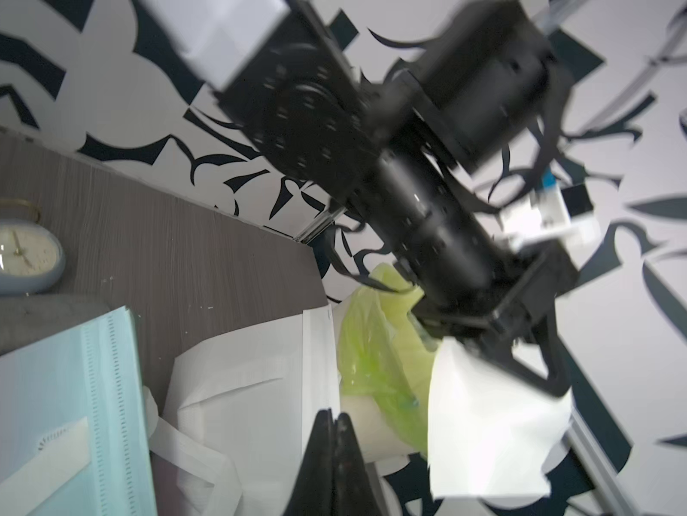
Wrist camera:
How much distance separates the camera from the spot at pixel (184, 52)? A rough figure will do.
approximately 12 cm
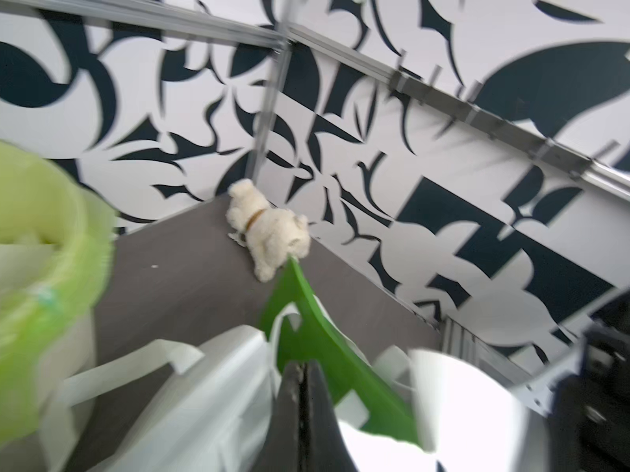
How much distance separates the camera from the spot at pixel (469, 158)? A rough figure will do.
approximately 61 cm
